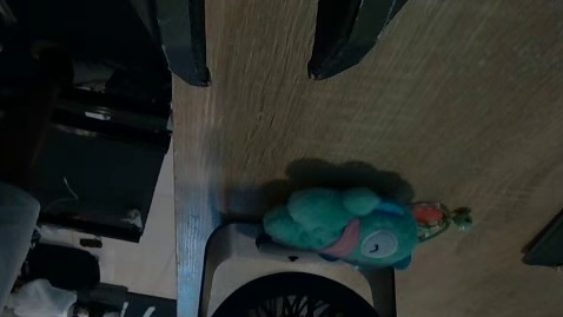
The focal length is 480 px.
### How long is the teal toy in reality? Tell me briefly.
The length of the teal toy is about 8.7 cm.

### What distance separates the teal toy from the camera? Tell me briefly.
The estimated depth of the teal toy from the camera is 27.6 cm.

